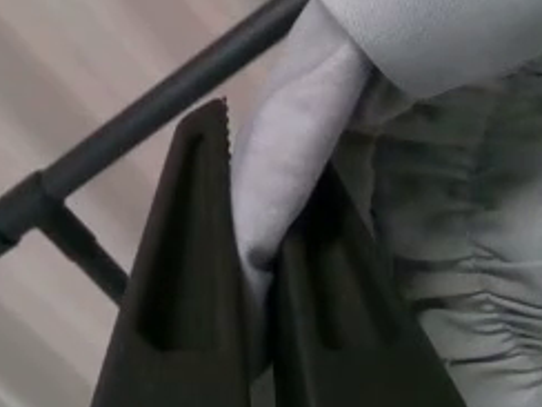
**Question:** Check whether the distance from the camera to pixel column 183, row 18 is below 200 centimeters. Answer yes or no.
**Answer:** Yes

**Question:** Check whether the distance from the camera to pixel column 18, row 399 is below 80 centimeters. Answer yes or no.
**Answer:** No

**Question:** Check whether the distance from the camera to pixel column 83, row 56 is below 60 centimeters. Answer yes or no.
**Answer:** No

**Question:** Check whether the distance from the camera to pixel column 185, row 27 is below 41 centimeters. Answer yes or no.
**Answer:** No

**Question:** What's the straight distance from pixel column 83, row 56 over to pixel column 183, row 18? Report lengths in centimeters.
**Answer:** 15.8 centimeters

